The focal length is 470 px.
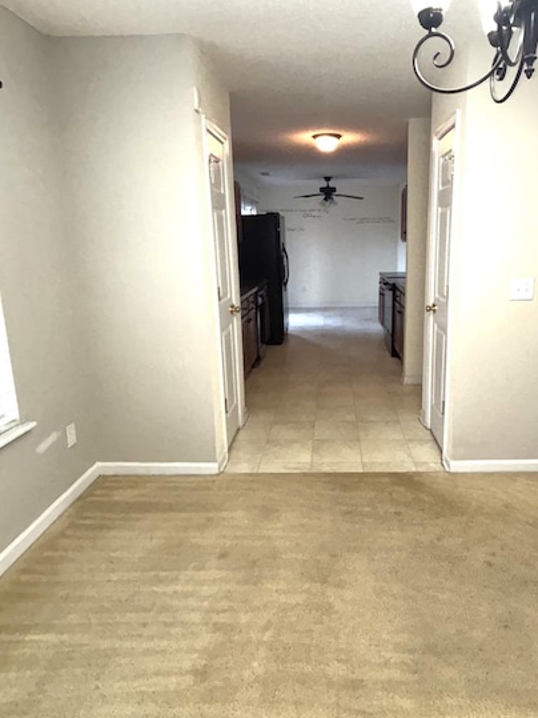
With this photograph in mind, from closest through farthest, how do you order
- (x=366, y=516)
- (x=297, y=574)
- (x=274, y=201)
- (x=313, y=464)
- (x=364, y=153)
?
1. (x=297, y=574)
2. (x=366, y=516)
3. (x=313, y=464)
4. (x=364, y=153)
5. (x=274, y=201)

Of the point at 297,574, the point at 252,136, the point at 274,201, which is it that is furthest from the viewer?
the point at 274,201

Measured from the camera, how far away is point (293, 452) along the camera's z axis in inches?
133

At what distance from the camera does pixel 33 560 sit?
8.10ft

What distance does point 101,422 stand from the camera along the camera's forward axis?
3.17 meters

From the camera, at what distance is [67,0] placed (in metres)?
2.21

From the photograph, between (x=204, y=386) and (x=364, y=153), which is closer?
(x=204, y=386)

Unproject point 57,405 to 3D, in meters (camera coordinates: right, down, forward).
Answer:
(-1.14, 0.25, 2.81)

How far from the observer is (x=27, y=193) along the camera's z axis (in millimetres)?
2513

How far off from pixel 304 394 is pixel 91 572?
8.54 feet

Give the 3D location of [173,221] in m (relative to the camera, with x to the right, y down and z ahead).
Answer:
(-0.53, -0.80, 2.78)

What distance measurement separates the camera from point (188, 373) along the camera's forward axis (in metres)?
3.00

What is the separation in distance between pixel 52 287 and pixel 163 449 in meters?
1.17

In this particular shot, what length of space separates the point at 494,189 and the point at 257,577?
7.78 feet

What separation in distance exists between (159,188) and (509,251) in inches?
81.2

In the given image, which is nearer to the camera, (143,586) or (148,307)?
(143,586)

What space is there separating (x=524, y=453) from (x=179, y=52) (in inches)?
123

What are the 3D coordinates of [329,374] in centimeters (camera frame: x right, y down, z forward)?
(71, 16, 520)

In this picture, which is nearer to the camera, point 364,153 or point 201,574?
point 201,574

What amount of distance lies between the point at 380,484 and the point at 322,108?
3.07m

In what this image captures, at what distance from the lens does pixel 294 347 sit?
664 cm

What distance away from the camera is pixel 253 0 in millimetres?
2097

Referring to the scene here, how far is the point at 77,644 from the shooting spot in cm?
196
